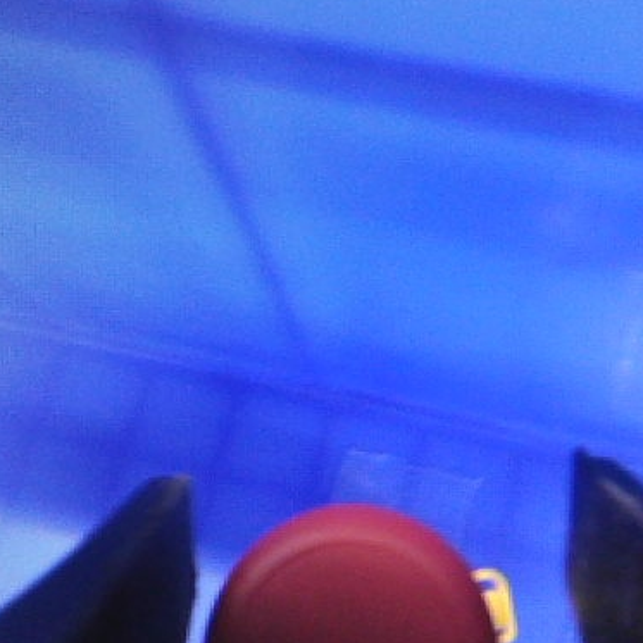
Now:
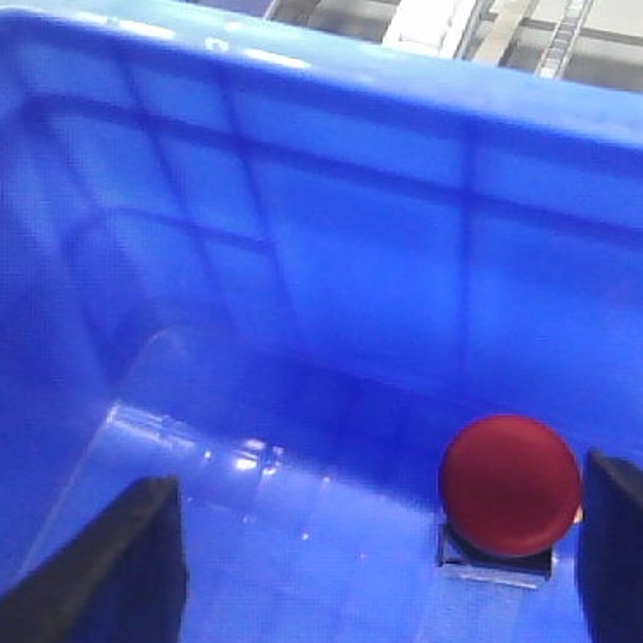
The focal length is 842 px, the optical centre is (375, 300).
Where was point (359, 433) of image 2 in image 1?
[152, 457]
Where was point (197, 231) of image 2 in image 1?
out of view
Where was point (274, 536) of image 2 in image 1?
out of view
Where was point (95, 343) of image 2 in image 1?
out of view
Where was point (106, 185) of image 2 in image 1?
out of view
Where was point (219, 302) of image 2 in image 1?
out of view
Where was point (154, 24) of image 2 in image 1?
out of view
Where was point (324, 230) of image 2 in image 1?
out of view
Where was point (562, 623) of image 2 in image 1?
out of view
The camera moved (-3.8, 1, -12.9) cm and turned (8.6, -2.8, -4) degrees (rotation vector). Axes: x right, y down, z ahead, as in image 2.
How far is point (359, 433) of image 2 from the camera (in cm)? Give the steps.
Same point in image 1: (152, 457)
Lens distortion: small
Without the rotation = (152, 457) rotated by (-8.6, 2.8, 4) degrees = (173, 574)
Parallax in x = 173 - 359 = -186 px
Pixels from centre = 173 - 375 = -202 px
Depth = (focal length · move right - pixels from centre · move ahead) / parallax = (842 · (-3.8) - (-202) · (-12.9)) / (-186) = (-3199.6 - 2605.8) / (-186) = -5805.4 / (-186) = 31.2 cm
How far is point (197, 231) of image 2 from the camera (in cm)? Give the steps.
Same point in image 1: out of view, so can't triangulate
Estimated depth ≈ 27.1 cm
